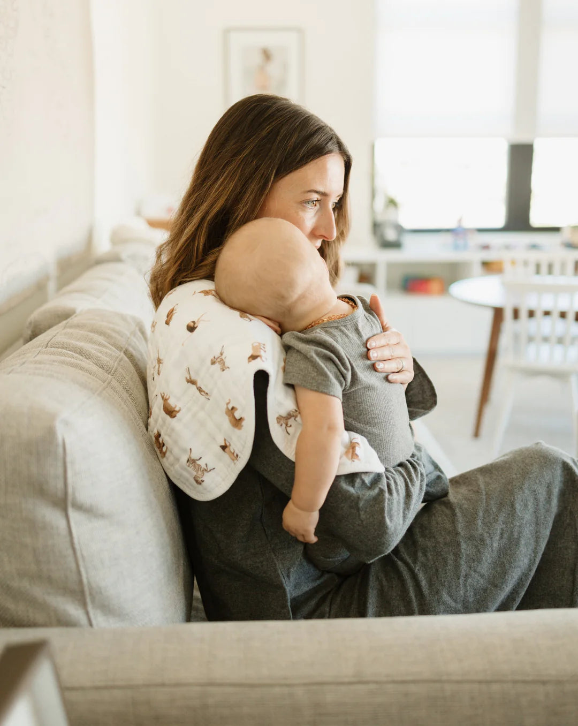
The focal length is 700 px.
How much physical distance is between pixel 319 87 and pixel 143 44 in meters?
1.24

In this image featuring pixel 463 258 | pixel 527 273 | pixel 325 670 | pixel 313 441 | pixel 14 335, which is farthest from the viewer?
pixel 463 258

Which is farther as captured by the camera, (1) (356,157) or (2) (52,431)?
(1) (356,157)

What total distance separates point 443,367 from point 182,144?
2346 millimetres

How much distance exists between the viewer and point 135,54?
3826 mm

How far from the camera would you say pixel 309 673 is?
0.67 m

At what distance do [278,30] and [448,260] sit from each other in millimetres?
1931

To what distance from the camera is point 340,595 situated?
1.07 metres

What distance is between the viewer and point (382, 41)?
4719 millimetres

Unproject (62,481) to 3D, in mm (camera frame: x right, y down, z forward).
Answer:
(-240, 126, 738)

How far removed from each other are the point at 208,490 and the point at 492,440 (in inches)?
103

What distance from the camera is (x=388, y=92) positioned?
4.80 m

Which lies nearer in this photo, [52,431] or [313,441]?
[52,431]

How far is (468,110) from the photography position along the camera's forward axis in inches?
190

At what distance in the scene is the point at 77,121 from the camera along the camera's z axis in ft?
7.45

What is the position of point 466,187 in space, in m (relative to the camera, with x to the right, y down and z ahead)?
(1.29, -1.28, 5.07)

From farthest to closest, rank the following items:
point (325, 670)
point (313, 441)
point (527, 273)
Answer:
point (527, 273), point (313, 441), point (325, 670)

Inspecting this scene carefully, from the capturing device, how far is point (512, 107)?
4.81 metres

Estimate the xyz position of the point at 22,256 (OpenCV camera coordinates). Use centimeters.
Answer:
(-60, -24, 157)

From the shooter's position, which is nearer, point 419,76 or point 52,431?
point 52,431

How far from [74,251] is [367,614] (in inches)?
65.2

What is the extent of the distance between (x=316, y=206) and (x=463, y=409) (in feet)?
9.09

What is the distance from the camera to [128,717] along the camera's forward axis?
0.66 metres
